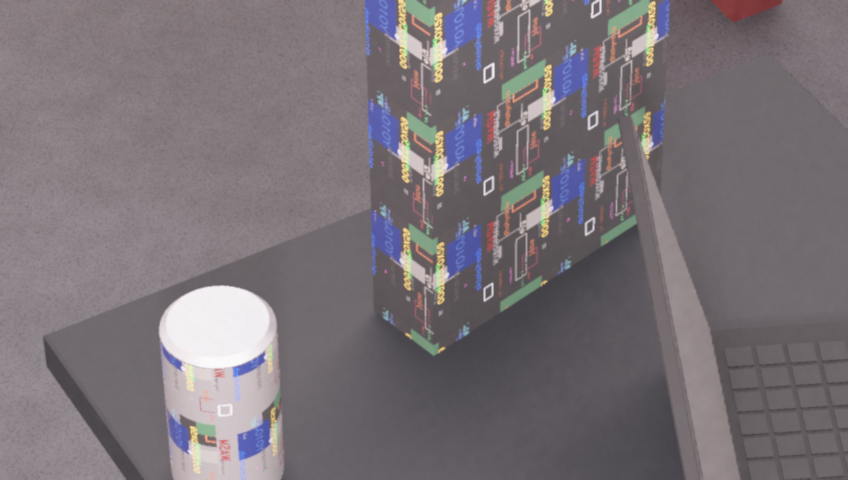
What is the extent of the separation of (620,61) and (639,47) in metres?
0.02

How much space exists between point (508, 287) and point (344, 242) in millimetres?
120

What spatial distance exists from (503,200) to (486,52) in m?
0.12

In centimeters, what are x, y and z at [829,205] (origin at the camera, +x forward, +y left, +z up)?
(216.8, -25.8, 2.2)

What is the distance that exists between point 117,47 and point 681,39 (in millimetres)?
619

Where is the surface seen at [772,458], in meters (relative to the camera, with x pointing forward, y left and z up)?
(1.989, -0.203, -0.127)

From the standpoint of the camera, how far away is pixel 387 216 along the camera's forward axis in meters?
2.03

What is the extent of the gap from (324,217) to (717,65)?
0.49 m

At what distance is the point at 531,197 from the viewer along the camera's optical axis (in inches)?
80.99

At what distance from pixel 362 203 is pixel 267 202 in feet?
0.33

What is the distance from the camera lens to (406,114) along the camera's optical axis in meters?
1.96

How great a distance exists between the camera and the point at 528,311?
2100mm

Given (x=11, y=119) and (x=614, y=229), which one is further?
(x=11, y=119)

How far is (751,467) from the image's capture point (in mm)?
1983

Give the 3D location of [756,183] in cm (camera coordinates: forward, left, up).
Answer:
(218.5, -21.3, 3.6)

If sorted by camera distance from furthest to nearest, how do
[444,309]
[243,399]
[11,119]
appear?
1. [11,119]
2. [444,309]
3. [243,399]

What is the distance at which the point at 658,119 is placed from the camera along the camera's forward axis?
83.16 inches

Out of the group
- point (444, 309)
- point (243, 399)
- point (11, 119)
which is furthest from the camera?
point (11, 119)

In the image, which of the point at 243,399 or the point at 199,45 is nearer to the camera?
the point at 243,399

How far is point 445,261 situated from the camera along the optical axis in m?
2.03

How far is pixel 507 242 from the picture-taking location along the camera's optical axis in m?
2.06

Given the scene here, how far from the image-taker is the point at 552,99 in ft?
6.62
